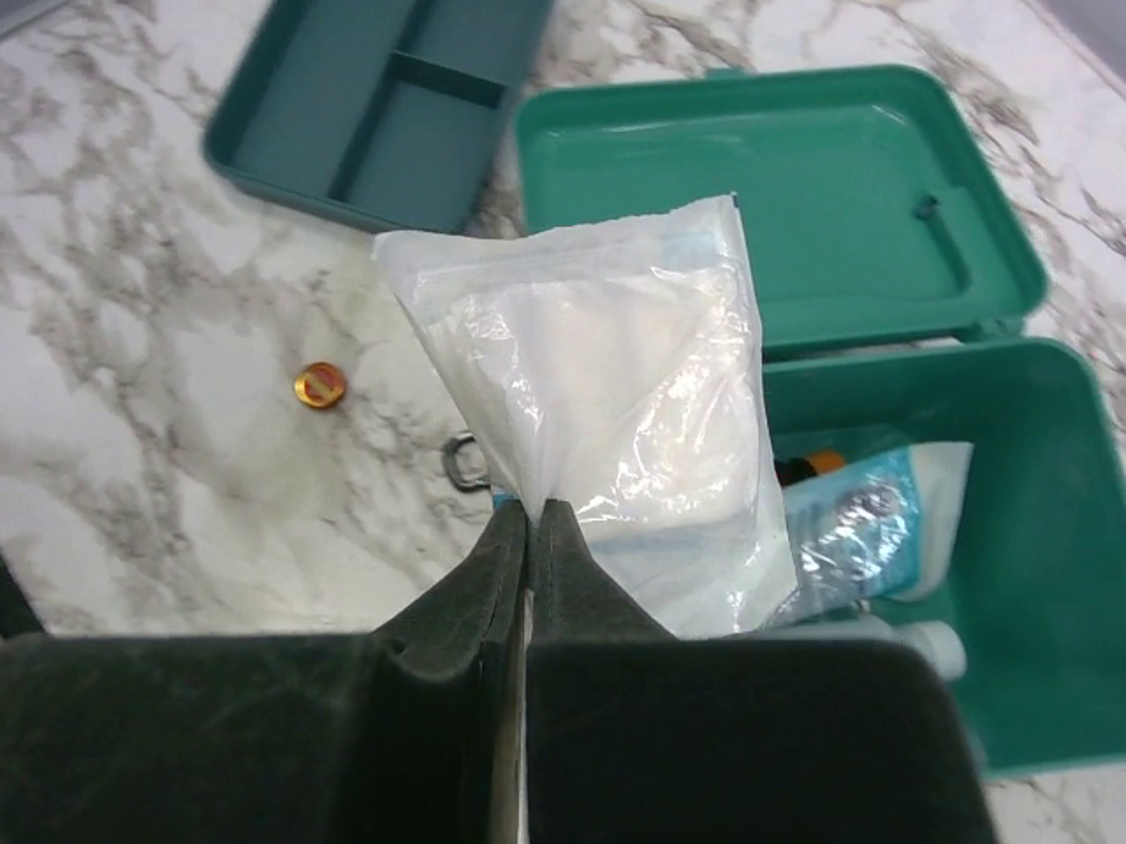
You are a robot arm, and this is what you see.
Q1. What gripper opening do I need for the small orange-red disc at (322, 385), in cm?
A1. 2.5 centimeters

Q2. What's the as-the-crow-flies distance from the shallow divided tray at (361, 113) to the small orange-red disc at (322, 385), in cm?
A2. 17.6 centimeters

Q3. Estimate the camera's range to the small orange-red disc at (322, 385). I need it in cm.
A3. 37.4 centimeters

